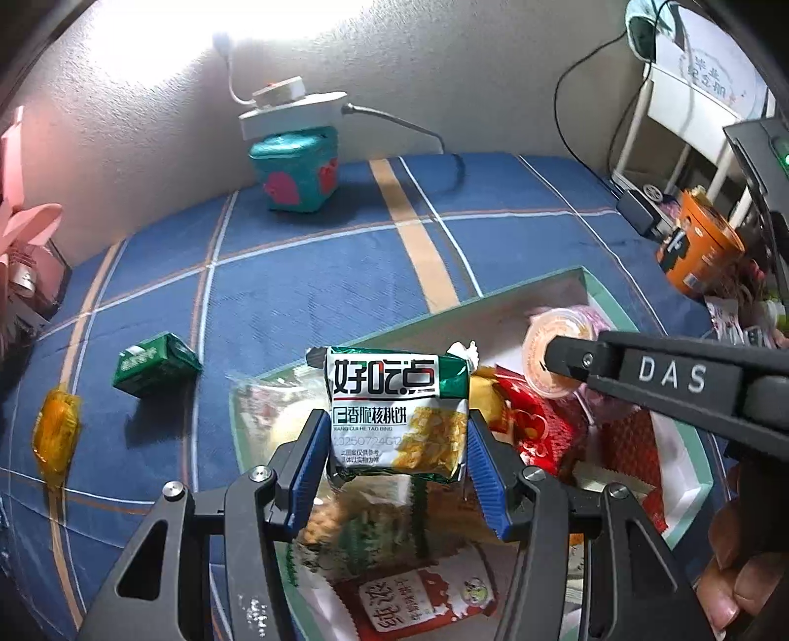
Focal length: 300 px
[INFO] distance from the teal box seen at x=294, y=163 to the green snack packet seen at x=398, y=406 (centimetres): 26.0
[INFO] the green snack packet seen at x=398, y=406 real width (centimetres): 5.2
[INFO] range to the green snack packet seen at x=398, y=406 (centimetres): 11.3
